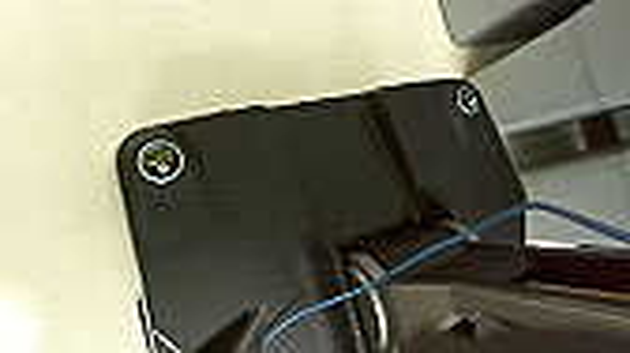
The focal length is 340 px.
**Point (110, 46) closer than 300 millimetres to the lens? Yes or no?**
no

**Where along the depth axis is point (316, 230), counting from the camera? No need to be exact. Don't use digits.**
four hundred sixty-nine millimetres

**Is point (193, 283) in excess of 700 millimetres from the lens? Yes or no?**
no

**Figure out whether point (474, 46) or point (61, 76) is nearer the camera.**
point (61, 76)

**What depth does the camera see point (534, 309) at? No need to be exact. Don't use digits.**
two hundred fifty-five millimetres

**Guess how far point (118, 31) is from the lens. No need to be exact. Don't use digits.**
seven hundred seventeen millimetres

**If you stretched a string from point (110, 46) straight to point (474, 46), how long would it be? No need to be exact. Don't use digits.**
one thousand twenty-six millimetres

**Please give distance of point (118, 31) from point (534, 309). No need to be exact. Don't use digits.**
eight hundred forty-four millimetres

